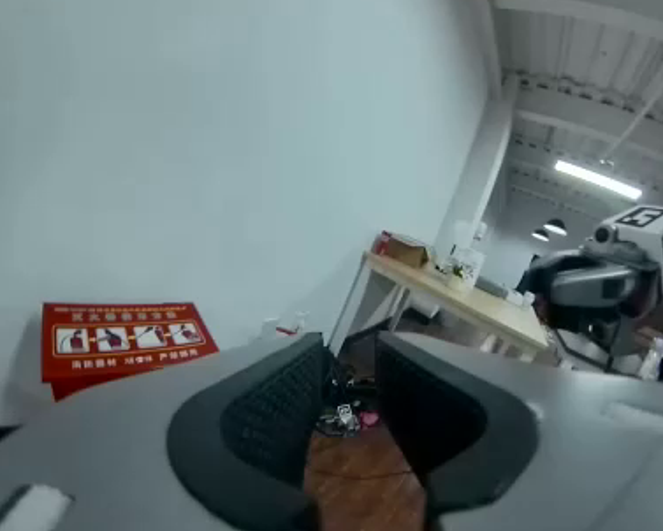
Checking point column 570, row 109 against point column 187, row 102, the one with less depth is point column 187, row 102.
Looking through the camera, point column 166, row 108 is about 38.4 centimeters away.
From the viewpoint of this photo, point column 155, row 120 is 38.3 centimeters away.
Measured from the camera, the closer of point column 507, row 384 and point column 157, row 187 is point column 507, row 384.
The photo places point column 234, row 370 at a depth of 8.8 centimeters.
